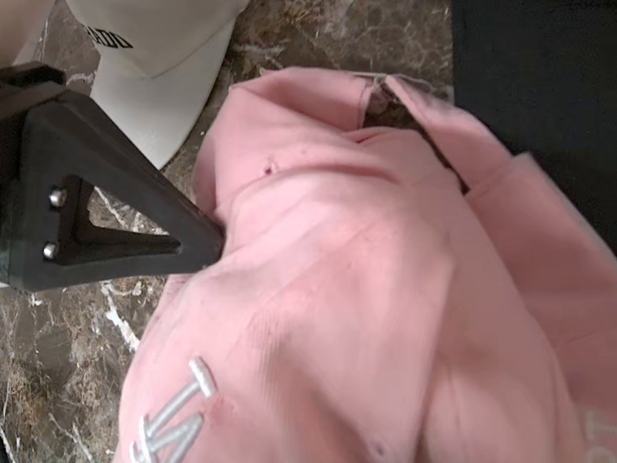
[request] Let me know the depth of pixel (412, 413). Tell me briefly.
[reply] In camera coordinates, pixel (412, 413) has a depth of 9.2 cm.
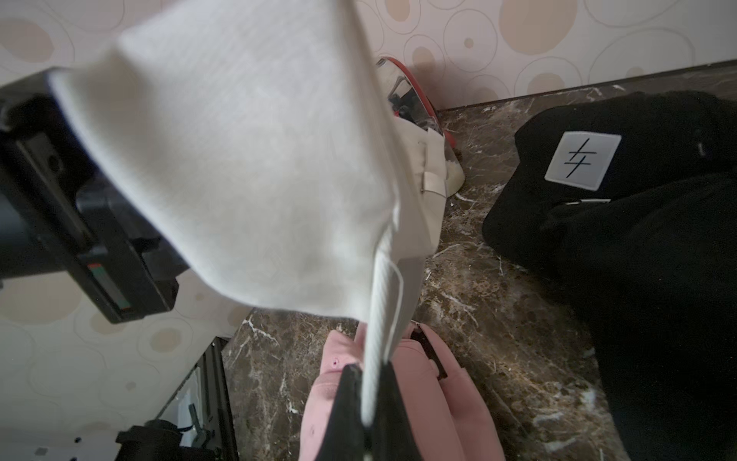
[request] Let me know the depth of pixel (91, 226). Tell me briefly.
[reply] In camera coordinates, pixel (91, 226) has a depth of 10.2 cm.
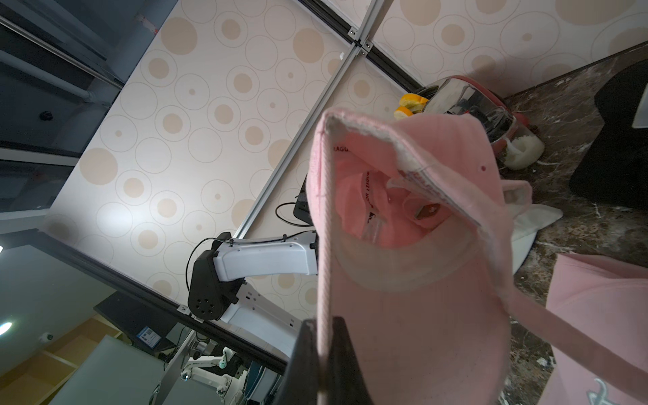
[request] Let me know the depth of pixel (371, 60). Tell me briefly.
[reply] In camera coordinates, pixel (371, 60) has a depth of 77.2 cm.
